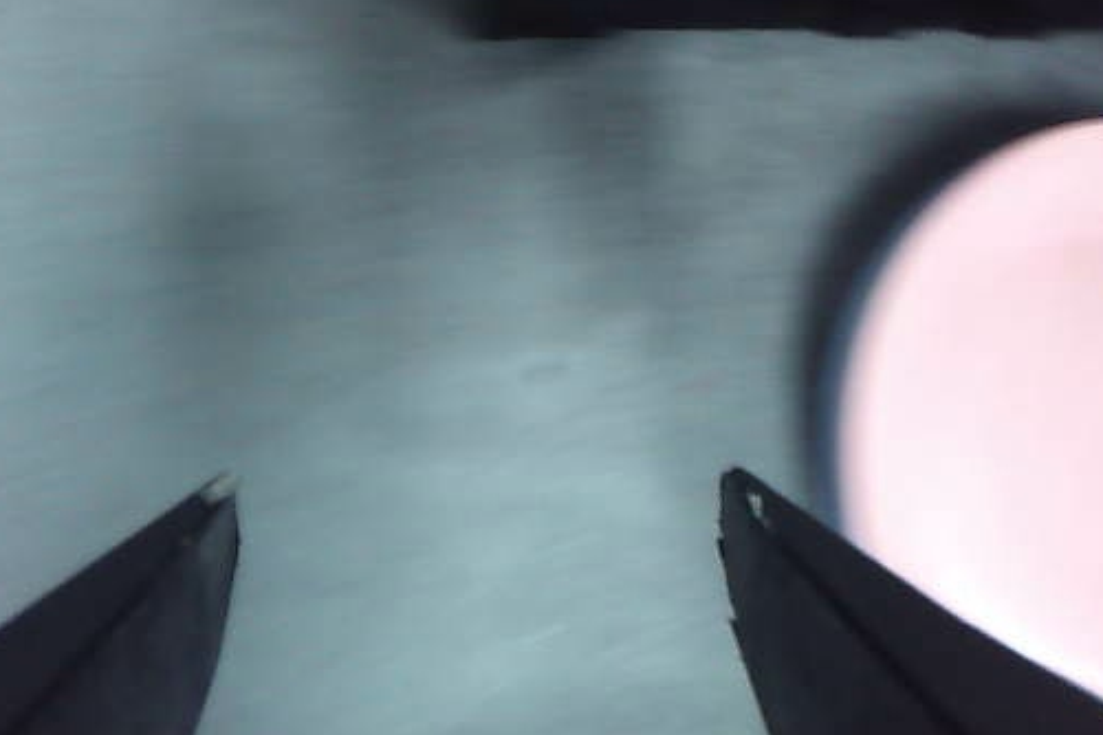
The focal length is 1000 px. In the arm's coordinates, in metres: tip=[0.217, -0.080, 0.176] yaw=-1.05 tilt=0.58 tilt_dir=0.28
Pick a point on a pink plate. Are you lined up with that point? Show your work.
Pink plate: at (1016, 399)
Going straight down, the gripper lands at: (401, 489)
Offset right in the image ≈ 0.182 m
Offset up in the image ≈ 0.025 m
Image right, in the arm's axes = (cos(yaw), sin(yaw)) = (cos(-1.05), sin(-1.05)) = (0.498, -0.867)
Image up, in the arm's axes = (-sin(yaw), cos(yaw)) = (0.867, 0.498)
Move = offset right * image right + offset up * image up = 0.182 * (0.498, -0.867) + 0.025 * (0.867, 0.498) = (0.112, -0.145) m
Goal = tip + move = (0.217, -0.080) + (0.112, -0.145) = (0.329, -0.225) m
Length of the move = sqrt(0.112^2 + (-0.145)^2) = 0.183 m
Lined up (within 0.02 m)? 0.183 >= 0.02, so no
